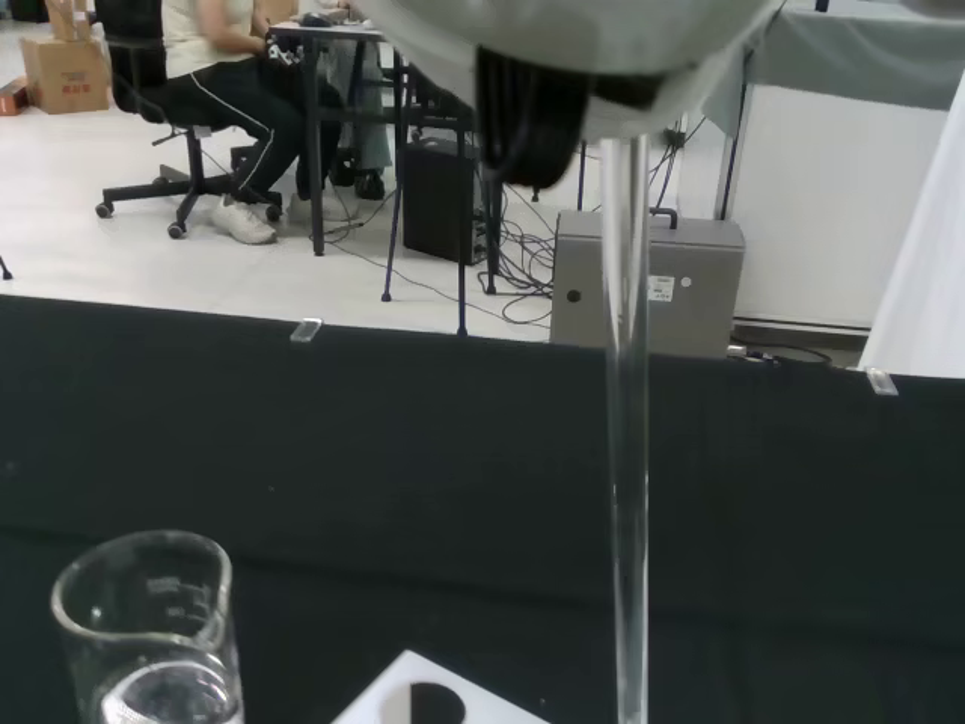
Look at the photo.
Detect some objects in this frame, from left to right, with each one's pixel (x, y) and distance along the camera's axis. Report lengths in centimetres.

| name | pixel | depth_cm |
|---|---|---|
| cardboard box | [14, 95] | 471.7 |
| cardboard box | [64, 77] | 471.8 |
| black office chair | [133, 29] | 295.1 |
| clear glass beaker | [145, 620] | 41.3 |
| black desk | [373, 496] | 60.4 |
| black computer tower | [442, 207] | 325.2 |
| gray metal case | [695, 267] | 230.8 |

